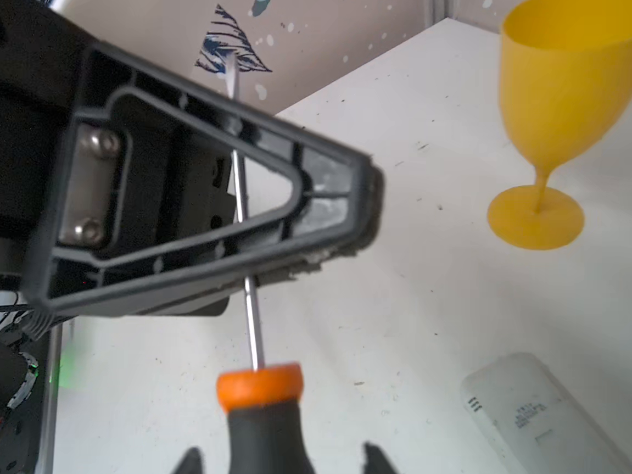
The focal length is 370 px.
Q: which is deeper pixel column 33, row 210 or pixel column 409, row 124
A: Pixel column 409, row 124.
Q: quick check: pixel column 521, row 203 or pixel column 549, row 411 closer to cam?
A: Pixel column 549, row 411.
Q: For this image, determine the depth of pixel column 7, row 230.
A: Roughly 9.0 cm.
